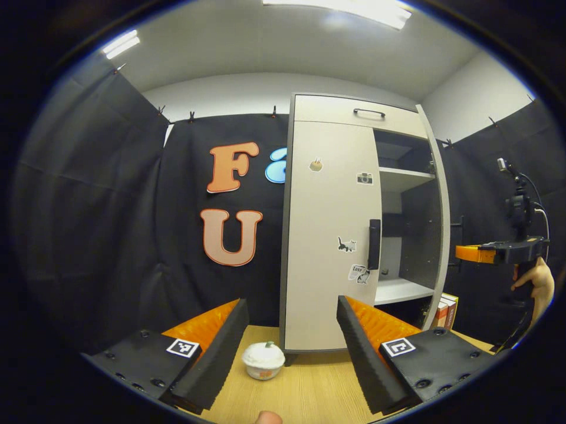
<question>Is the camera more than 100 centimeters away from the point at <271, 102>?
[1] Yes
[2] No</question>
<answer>1</answer>
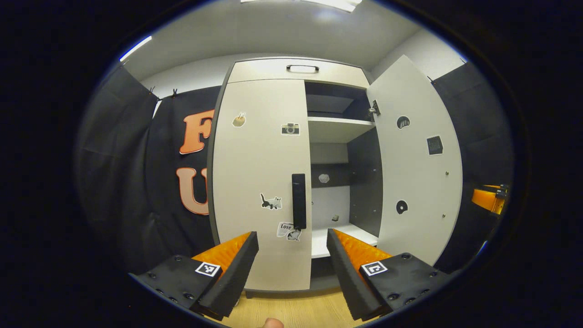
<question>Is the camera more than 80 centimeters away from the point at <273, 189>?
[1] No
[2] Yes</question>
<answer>1</answer>
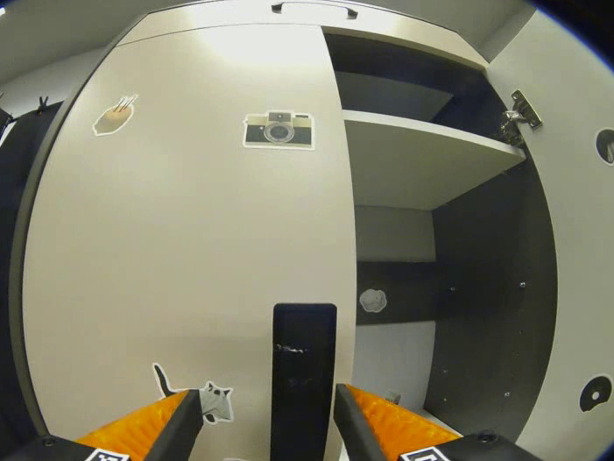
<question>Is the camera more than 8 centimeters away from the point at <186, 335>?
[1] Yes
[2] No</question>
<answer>1</answer>
